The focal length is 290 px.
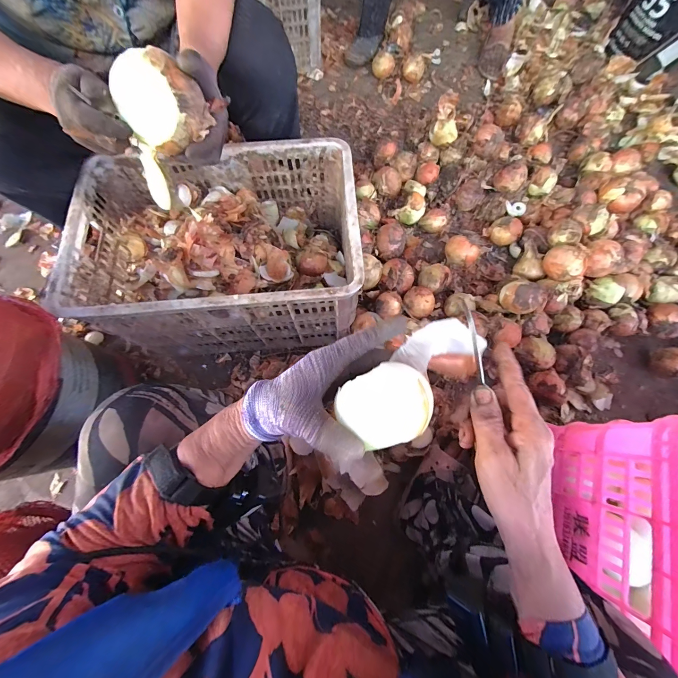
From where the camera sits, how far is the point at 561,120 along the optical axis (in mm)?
961

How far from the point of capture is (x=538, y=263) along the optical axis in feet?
2.48

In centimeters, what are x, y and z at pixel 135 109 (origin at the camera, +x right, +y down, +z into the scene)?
(-24.6, -27.7, 35.5)

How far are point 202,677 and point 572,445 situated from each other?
529 millimetres

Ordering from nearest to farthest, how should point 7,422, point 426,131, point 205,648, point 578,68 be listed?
1. point 205,648
2. point 7,422
3. point 426,131
4. point 578,68

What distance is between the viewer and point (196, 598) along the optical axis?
0.624 ft

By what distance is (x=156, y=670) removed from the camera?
0.506 feet

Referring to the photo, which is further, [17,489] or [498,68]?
[498,68]

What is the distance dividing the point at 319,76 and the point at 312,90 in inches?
2.74

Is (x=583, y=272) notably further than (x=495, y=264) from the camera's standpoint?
No

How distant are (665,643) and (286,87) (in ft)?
2.87

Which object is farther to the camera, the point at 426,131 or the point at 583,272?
the point at 426,131

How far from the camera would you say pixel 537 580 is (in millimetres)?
216

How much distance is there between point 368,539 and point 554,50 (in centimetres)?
165.9

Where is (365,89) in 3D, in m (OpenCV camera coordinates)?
(0.093, -0.871, 1.031)

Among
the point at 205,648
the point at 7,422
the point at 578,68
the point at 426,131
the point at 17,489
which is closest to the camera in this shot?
the point at 205,648

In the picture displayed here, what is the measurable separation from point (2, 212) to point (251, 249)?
2.729 ft

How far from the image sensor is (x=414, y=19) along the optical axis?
1123mm

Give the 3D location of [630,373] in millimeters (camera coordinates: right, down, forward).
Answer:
(749, 89, 757)

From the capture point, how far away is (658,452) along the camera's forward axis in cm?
34.0

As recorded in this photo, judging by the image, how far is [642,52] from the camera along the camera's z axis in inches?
39.77

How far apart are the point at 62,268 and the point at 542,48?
1589 mm

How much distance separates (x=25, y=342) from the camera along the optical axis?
411mm
